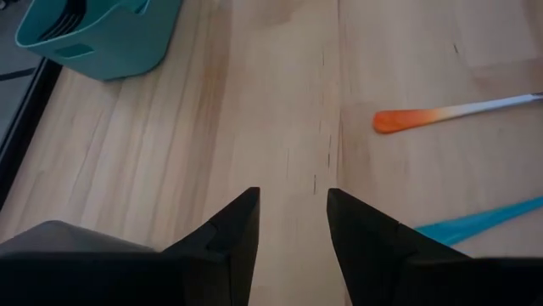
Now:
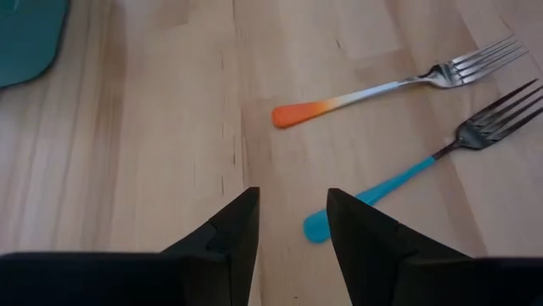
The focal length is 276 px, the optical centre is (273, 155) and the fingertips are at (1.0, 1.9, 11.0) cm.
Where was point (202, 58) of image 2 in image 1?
[302, 56]
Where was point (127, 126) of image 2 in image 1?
[225, 118]
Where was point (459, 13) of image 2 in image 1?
out of view
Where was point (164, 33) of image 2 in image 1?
[265, 31]
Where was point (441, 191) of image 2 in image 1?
out of view
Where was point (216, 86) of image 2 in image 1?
[315, 85]
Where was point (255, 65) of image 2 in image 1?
[358, 66]
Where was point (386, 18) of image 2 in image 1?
[522, 21]
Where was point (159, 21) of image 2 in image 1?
[262, 20]
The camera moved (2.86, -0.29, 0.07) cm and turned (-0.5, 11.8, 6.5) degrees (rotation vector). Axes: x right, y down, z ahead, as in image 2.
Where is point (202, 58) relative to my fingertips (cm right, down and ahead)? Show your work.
Same point in image 1: (302, 56)
Lens distortion: small
Without the rotation = (302, 56) rotated by (0.5, -11.8, -6.5) degrees = (233, 53)
Disparity in x = 233 - 202 = 31 px
Pixels from centre = 233 - 273 = -40 px
Depth = (focal length * move right - pixels from centre * move ahead) / disparity = (276 * 2.86 - (-40) * 0.07) / 31 = (789.36 - (-2.8)) / 31 = 792.16 / 31 = 25.6 cm
Right of the camera = (x - centre x) * depth / focal length = (202 - 273) * 25.6 / 276 = -6.6 cm
Down from the camera = (y - centre y) * depth / focal length = (58 - 155) * 25.6 / 276 = -9.0 cm
From the fingertips = (right, down, depth) - fingertips = (-6.6, -9.0, 25.6) - (1.0, 1.9, 11.0) = (-7.6, -10.9, 14.6) cm
Would closing now pinch that exact spot? no
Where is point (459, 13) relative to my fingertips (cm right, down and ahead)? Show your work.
Same point in image 1: out of view, so can't triangulate
Depth by eye ≈ 21.6 cm
Right of the camera ≈ 14.8 cm
Down from the camera ≈ -11.3 cm
From the fingertips = (right, down, depth) - fingertips = (14.8, -11.3, 21.6) - (1.0, 1.9, 11.0) = (13.8, -13.2, 10.6) cm
Would closing now pinch that exact spot? no
